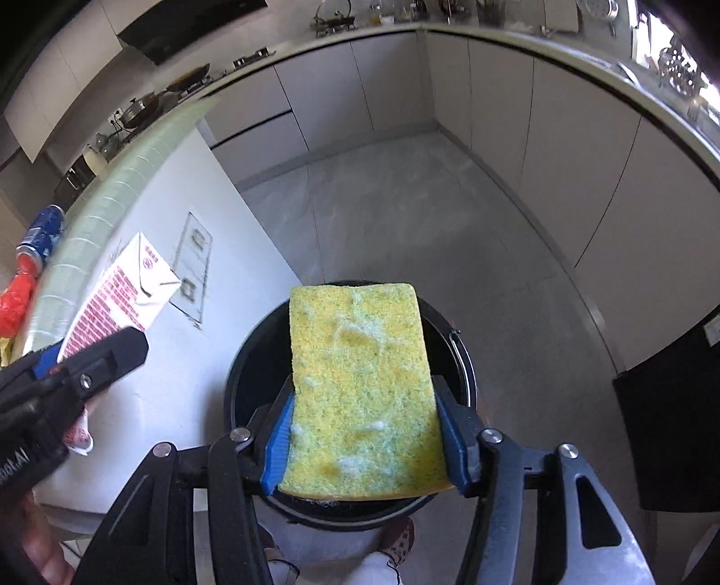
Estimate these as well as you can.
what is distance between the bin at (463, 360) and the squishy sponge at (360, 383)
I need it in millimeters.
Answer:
145 mm.
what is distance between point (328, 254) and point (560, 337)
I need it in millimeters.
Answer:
1001 mm.
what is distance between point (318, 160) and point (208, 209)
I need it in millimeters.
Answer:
1408 mm.
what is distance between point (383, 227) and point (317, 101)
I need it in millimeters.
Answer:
899 mm.
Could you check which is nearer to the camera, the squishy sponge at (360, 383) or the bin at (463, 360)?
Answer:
The squishy sponge.
